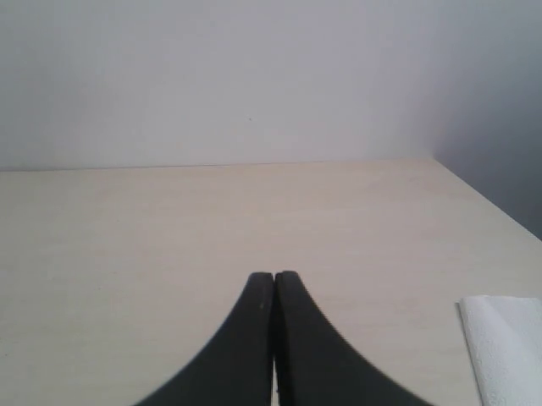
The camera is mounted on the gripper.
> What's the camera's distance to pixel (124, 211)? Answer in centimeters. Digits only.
55.8
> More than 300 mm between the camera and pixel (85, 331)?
Yes
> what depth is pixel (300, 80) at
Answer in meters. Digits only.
0.637
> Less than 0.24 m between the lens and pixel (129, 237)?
No
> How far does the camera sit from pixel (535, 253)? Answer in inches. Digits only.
20.1
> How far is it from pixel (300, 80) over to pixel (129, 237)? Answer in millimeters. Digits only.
338
